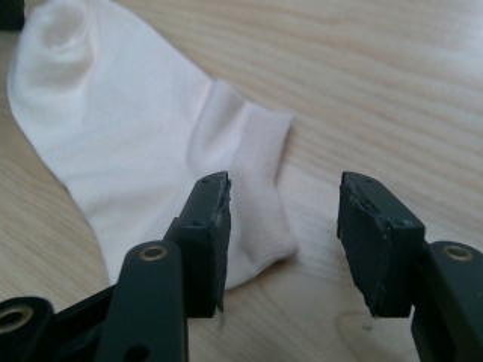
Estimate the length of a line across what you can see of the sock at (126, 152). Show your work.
True size ≈ 8.7 cm
Edge pixels: (66, 188), (233, 90)
Size in pixels = √((233 − 66)² + (188 − 90)²) = 194 px
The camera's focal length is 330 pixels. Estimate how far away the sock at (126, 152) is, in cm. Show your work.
Depth = focal length × true size / size in pixels = 330 × 8.7 / 194 = 14.8 cm
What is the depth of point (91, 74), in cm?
17.2
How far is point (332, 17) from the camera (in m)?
0.168
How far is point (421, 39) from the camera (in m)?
0.154
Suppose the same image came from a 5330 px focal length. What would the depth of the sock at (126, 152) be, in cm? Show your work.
Depth = focal length × true size / size in pixels = 5330 × 8.7 / 194 = 239.0 cm
